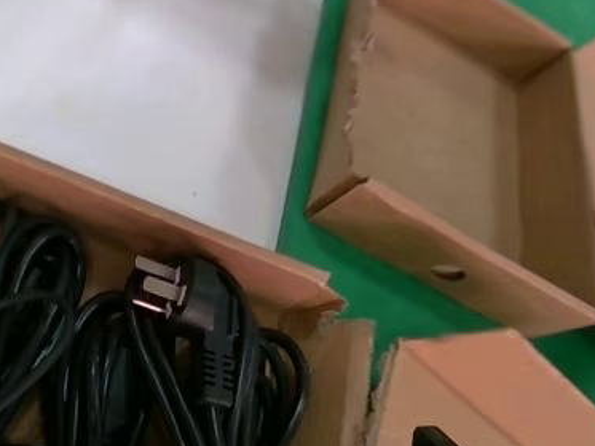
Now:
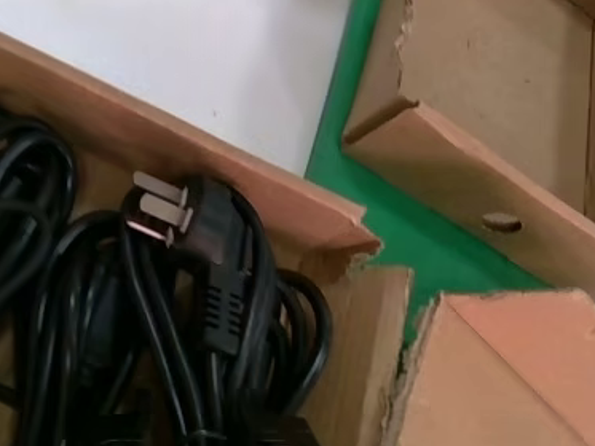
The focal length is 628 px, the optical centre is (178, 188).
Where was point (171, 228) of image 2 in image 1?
[169, 302]
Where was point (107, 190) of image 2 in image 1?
[111, 270]
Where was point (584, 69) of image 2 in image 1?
[513, 127]
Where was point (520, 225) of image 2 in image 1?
[464, 273]
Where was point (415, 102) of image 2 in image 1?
[365, 178]
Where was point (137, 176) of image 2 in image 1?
[138, 260]
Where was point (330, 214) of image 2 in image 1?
[301, 280]
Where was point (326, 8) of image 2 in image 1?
[286, 89]
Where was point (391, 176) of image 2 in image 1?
[351, 238]
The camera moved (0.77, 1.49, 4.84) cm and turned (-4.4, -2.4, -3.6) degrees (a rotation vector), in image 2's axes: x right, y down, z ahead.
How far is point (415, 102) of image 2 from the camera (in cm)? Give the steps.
Match in image 1: (365, 178)
Lens distortion: small
With the camera's turn undone = (365, 178) rotated by (4.4, 2.4, 3.6) degrees = (397, 142)
Parallax in y = 142 − 102 = 40 px
Pixels from centre = 142 − 188 = -46 px
Depth = (focal length × move down − pixels from centre × move ahead) / parallax = (628 × 1.49 − (-46) × 4.84) / 40 = (935.72 − (-222.64)) / 40 = 1158.36 / 40 = 29.0 cm
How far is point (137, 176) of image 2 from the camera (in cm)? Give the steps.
Match in image 1: (138, 260)
Lens distortion: small
With the camera's turn undone = (138, 260) rotated by (4.4, 2.4, 3.6) degrees = (162, 210)
Parallax in y = 210 − 176 = 34 px
Pixels from centre = 210 − 188 = 22 px
Depth = (focal length × move down − pixels from centre × move ahead) / parallax = (628 × 1.49 − 22 × 4.84) / 34 = (935.72 − 106.48) / 34 = 829.24 / 34 = 24.4 cm
